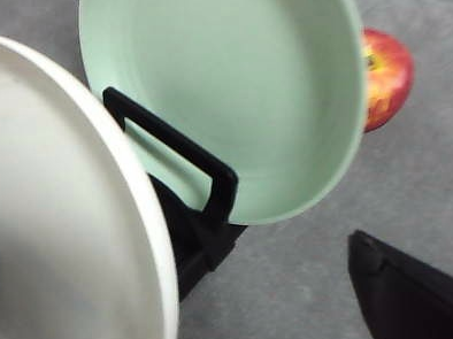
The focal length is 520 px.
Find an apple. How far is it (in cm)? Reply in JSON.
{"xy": [389, 58], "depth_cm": 36.2}
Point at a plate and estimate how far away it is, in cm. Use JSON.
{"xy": [217, 13], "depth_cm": 31.1}
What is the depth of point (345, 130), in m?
0.261
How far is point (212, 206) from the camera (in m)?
0.321
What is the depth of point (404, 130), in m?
0.403
